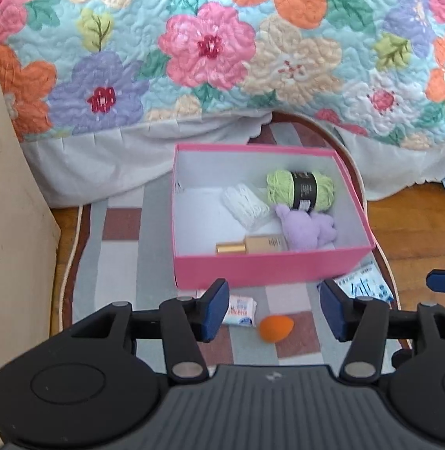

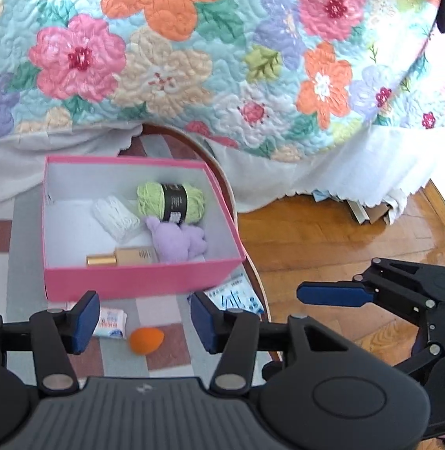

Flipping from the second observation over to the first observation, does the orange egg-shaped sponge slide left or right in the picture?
right

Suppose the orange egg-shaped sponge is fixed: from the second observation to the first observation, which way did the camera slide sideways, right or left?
left

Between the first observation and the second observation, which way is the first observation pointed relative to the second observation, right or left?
left

